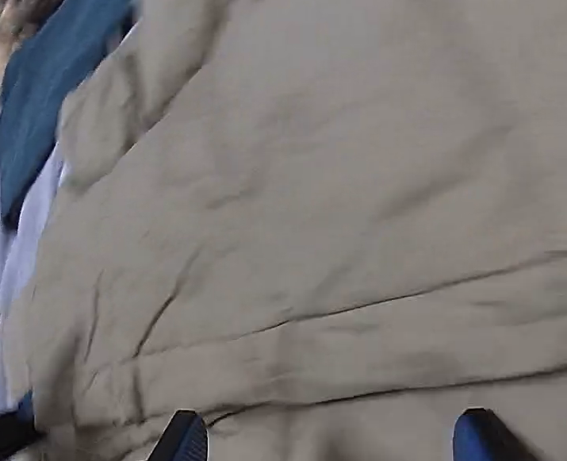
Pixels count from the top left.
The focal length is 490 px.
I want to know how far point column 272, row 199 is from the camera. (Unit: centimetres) 17.3 cm
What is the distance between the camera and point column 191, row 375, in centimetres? 18.4 cm
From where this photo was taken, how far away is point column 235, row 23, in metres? 0.200 m
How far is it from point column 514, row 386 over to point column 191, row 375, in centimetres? 12.6 cm
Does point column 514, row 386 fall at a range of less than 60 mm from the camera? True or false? false
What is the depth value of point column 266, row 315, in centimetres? 16.6 cm
